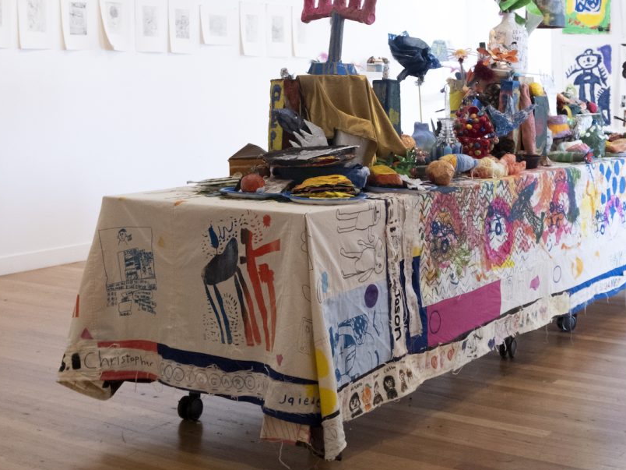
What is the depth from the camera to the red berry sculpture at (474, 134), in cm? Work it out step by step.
Edges: (473, 104), (474, 158)
Actual size parallel to the image plane ~ 20.6 cm
Apparent size = sqrt((474 - 473)**2 + (158 - 104)**2) = 54 px
Focal length ~ 1010 px
Depth = focal length * actual size / apparent size = 1010 * 20.6 / 54 = 385.3 cm
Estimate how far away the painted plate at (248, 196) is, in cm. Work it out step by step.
Edges: (219, 192), (284, 196)
Actual size parallel to the image plane ~ 19.8 cm
Apparent size = sqrt((284 - 219)**2 + (196 - 192)**2) = 65 px
Depth = focal length * actual size / apparent size = 1010 * 19.8 / 65 = 307.7 cm
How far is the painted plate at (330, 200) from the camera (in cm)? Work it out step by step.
Edges: (287, 200), (366, 199)
Actual size parallel to the image plane ~ 23.5 cm
Apparent size = sqrt((366 - 287)**2 + (200 - 199)**2) = 79 px
Depth = focal length * actual size / apparent size = 1010 * 23.5 / 79 = 300.4 cm
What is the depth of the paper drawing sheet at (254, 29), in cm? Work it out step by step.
Edges: (252, 2), (252, 57)
Actual size parallel to the image plane ~ 39.7 cm
Apparent size = 57 - 2 = 55 px
Depth = focal length * actual size / apparent size = 1010 * 39.7 / 55 = 729.0 cm
